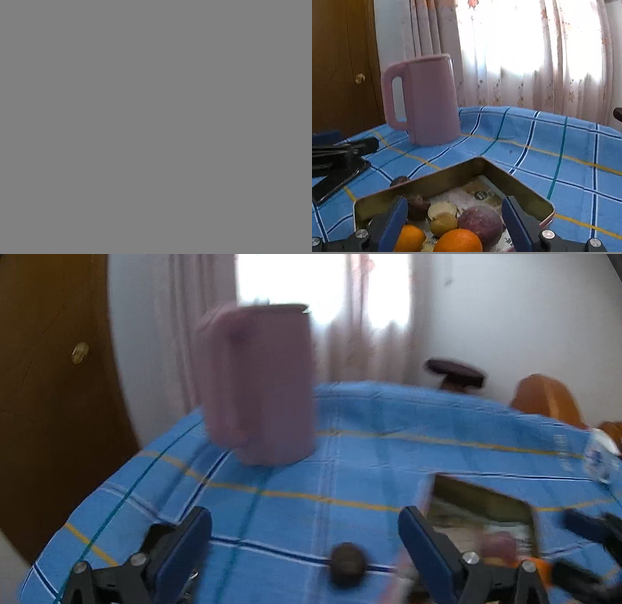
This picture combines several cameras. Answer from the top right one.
(1) For my depth test, please say which of point [392, 25] and the tall pink kettle near [427, 102] is the farther object.
Solution: Point [392, 25]
(2) What is the depth value of the dark fruit near [417, 208]?
Solution: 18.3 centimeters
(3) Find the distance between the purple fruit near [481, 223] and the checked tablecloth near [580, 162].
Solution: 26.1 centimeters
(4) Find the distance between the open pink tin near [520, 187] and the camera.
Solution: 19.9 centimeters
(5) How far from the open pink tin near [520, 187] is the dark fruit near [417, 208]?
Solution: 12.8 centimeters
(6) I need to know: is the purple fruit near [481, 223] nearer the camera than the checked tablecloth near [580, 162] is? Answer yes or no.
Solution: Yes
(7) Depth of point [477, 102] from the viewer?
Solution: 112.3 centimeters
